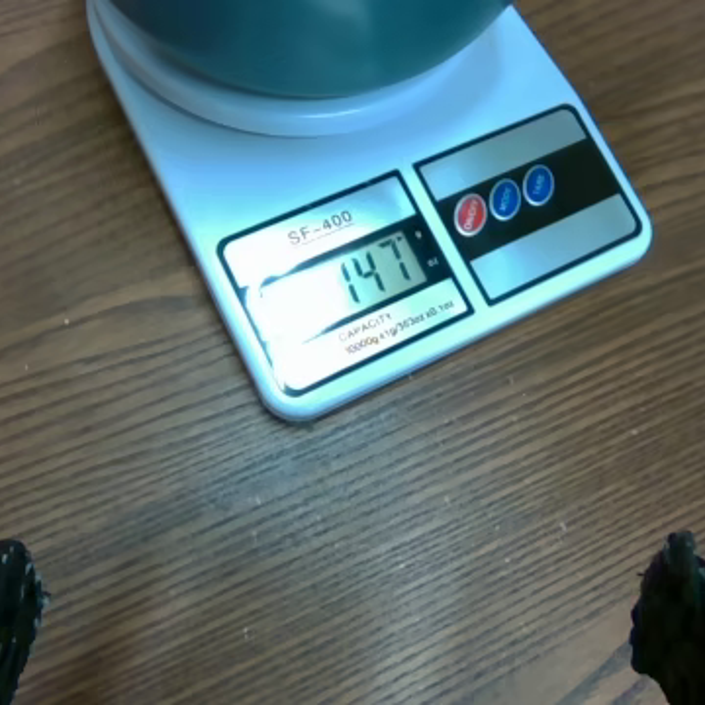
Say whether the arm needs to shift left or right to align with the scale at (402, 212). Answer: right
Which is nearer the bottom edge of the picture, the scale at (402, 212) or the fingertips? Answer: the fingertips
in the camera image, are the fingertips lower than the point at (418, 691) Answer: no
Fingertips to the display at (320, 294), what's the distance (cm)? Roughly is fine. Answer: approximately 12 centimeters
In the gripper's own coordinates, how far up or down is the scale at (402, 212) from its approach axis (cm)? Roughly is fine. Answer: up: 2 centimeters
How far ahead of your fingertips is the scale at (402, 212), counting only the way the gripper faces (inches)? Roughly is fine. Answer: approximately 6 inches
